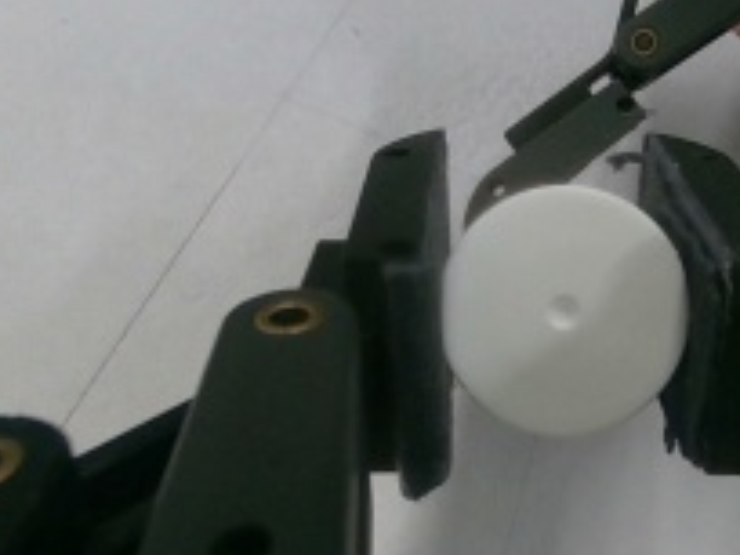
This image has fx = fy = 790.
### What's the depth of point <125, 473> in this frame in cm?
7.9 centimeters

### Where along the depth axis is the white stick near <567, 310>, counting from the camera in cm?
9.1 centimeters

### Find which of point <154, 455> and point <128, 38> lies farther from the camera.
Point <128, 38>

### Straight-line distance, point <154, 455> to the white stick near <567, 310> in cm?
4.7 centimeters

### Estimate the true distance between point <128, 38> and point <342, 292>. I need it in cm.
16.0 centimeters

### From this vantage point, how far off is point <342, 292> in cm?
9.1 centimeters

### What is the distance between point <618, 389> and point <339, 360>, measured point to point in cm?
3.6 centimeters

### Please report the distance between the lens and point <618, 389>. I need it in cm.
9.0 centimeters

